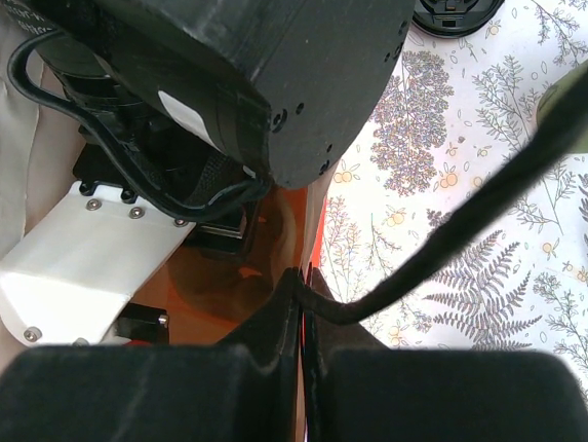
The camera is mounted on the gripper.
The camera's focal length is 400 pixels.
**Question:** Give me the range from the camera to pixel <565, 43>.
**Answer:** 0.354m, roughly.

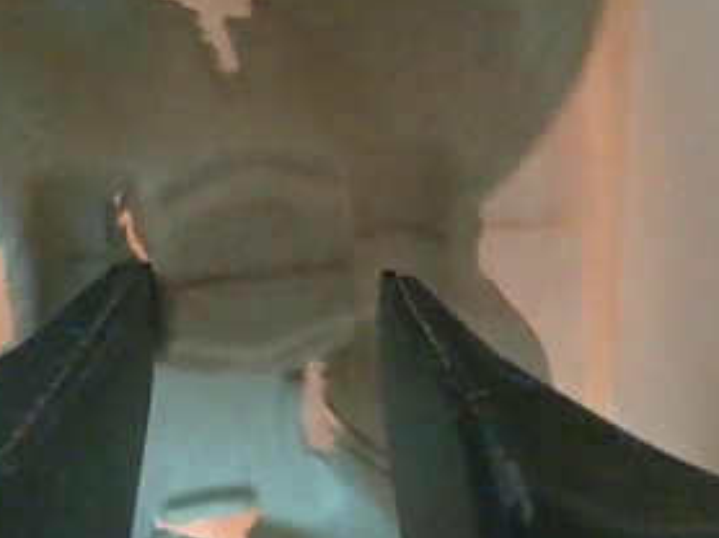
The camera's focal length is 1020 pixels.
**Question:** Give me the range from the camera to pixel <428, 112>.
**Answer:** 0.147m, roughly.

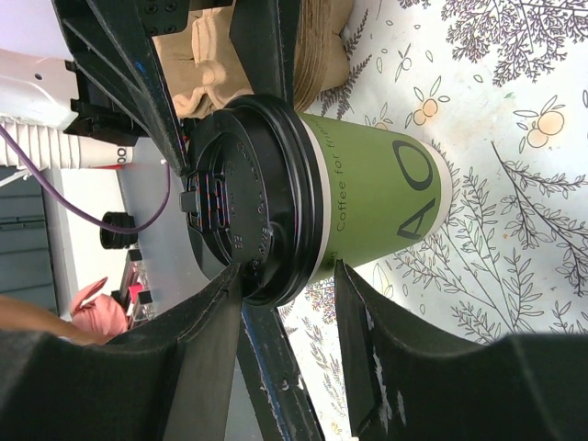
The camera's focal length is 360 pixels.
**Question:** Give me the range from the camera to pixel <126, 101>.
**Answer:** 0.173m, roughly.

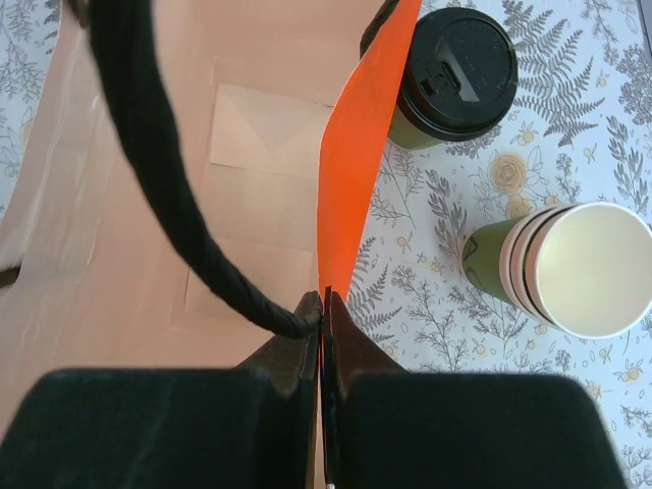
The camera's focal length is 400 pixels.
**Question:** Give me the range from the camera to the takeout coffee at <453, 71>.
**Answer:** 0.266m, roughly.

